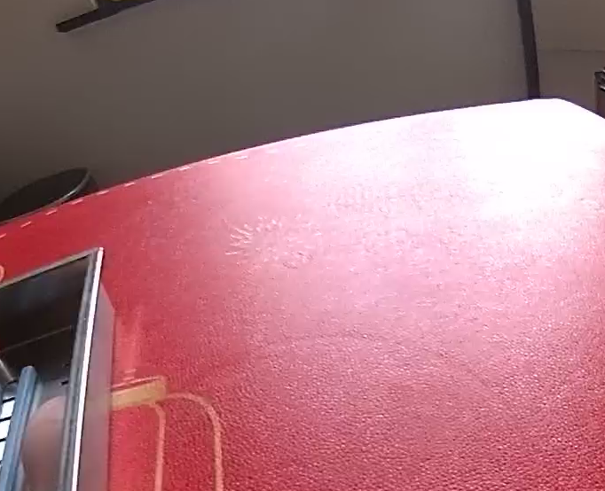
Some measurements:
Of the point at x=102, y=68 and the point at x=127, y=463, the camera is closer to the point at x=127, y=463.
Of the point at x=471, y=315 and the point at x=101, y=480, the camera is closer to the point at x=101, y=480.
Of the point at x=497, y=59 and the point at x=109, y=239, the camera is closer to the point at x=109, y=239.
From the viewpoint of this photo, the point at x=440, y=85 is 125.4 cm away.
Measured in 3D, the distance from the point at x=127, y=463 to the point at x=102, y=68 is 109.8 cm.
